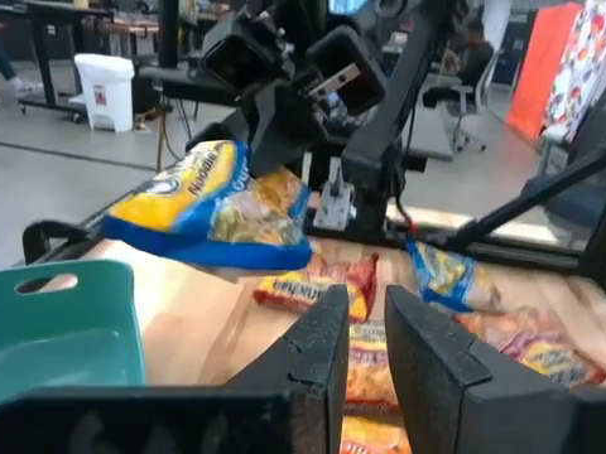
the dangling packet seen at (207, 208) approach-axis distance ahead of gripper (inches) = 5.3
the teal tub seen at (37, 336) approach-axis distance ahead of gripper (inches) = 8.9
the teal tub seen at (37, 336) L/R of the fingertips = left
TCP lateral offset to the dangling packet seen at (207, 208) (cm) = left 8.3
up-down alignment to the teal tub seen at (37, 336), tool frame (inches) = down 6.6
